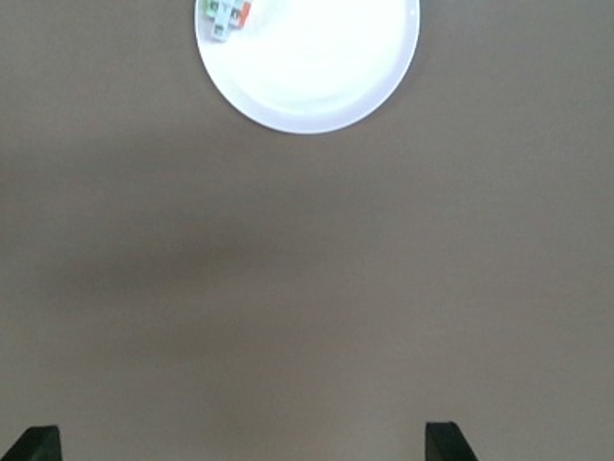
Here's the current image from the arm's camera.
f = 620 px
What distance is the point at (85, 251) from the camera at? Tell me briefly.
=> In camera coordinates, the point at (85, 251) has a depth of 580 millimetres.
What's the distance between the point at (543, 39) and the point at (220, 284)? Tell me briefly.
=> The real-world distance between the point at (543, 39) and the point at (220, 284) is approximately 360 millimetres.
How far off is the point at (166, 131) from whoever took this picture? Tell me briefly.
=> The point at (166, 131) lies at roughly 545 millimetres from the camera.
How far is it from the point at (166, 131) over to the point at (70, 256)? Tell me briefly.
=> As the crow flies, the point at (166, 131) to the point at (70, 256) is 155 millimetres.
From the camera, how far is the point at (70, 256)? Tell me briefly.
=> The distance between the lens and the point at (70, 256) is 581 millimetres.
